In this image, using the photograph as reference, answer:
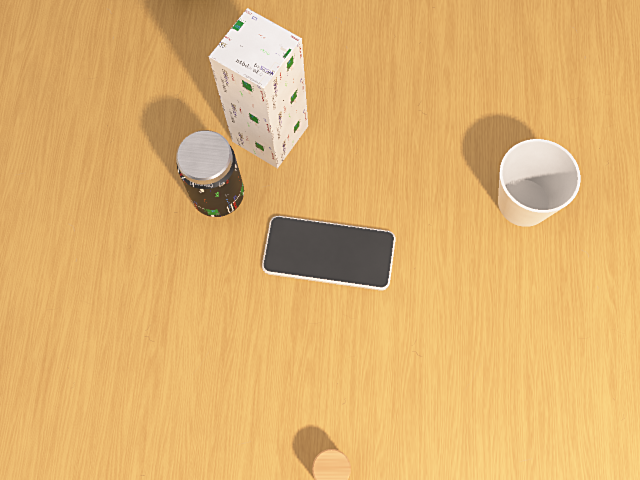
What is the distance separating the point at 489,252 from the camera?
955mm

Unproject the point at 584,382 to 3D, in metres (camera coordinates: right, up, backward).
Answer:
(0.297, -0.160, -0.903)

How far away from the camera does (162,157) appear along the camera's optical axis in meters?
1.004

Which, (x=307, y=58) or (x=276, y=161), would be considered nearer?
(x=276, y=161)

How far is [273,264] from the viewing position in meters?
0.947

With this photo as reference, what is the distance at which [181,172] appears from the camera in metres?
0.882

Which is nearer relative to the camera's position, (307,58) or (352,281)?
(352,281)

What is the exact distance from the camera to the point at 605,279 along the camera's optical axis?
94.1 centimetres

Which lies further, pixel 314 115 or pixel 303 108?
pixel 314 115

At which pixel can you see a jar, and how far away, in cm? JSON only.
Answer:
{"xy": [210, 173], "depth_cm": 87.1}

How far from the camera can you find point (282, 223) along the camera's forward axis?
96.3 cm

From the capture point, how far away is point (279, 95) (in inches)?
33.87

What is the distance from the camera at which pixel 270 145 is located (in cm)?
93.9

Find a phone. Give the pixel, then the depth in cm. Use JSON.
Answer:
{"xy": [329, 253], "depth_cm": 95.0}

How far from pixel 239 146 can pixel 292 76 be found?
17.0 cm

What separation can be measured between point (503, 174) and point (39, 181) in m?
0.564

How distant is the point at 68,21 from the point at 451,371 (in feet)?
2.210

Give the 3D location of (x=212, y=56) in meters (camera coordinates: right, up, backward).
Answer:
(-0.110, 0.187, -0.822)

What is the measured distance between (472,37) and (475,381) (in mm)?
449
